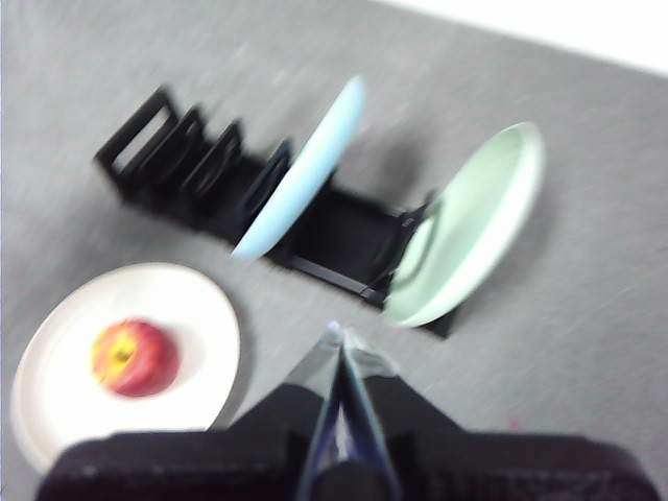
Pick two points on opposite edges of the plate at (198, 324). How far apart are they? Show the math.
Real span ~ 21.6 cm
Edges: (11, 388), (238, 328)
Span in the image = sqrt((238 - 11)**2 + (388 - 328)**2) = 235 px
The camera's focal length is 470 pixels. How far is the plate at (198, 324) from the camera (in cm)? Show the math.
Distance from the camera = focal length * real span / span in the image = 470 * 21.6 / 235 = 43.2 cm
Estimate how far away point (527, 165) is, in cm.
33.8
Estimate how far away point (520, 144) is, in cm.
37.5
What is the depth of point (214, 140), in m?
0.592
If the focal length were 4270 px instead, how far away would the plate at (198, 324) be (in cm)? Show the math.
Distance from the camera = focal length * real span / span in the image = 4270 * 21.6 / 235 = 392.5 cm
